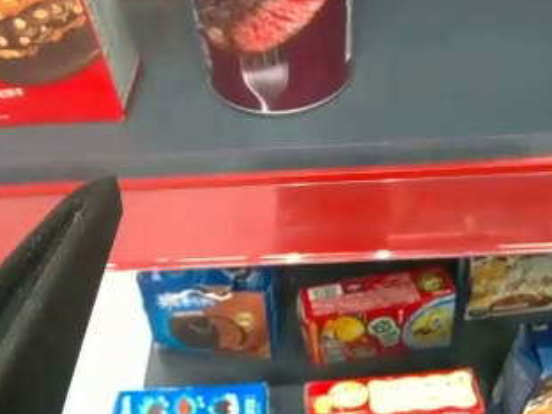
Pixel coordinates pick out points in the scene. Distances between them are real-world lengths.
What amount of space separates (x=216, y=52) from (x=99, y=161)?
64mm

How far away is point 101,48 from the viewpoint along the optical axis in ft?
0.744

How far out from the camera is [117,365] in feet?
1.873

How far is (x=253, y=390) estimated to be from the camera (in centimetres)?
46.1

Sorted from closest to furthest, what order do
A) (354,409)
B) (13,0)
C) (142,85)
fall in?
(13,0), (142,85), (354,409)

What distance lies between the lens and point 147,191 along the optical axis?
22.9cm

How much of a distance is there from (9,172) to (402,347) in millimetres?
411

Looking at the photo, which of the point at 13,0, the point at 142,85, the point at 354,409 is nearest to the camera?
the point at 13,0

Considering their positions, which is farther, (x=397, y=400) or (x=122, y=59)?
(x=397, y=400)

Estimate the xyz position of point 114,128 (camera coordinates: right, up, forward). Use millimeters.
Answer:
(-67, 33, 246)

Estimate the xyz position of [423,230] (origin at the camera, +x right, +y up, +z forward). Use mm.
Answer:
(59, -10, 228)

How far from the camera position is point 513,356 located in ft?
1.410

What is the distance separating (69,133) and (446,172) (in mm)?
155

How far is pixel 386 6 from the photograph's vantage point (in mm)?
290

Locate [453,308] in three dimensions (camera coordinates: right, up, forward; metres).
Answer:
(0.162, -0.093, 0.517)

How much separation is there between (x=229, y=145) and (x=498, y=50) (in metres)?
0.130

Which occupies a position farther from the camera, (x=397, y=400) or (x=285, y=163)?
(x=397, y=400)

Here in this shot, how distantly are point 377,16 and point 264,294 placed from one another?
29.6 centimetres

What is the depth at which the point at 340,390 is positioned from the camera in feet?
1.496

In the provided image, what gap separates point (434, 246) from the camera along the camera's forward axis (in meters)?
0.231

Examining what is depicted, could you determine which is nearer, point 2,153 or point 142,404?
point 2,153

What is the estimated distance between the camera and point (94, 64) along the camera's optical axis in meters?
0.231
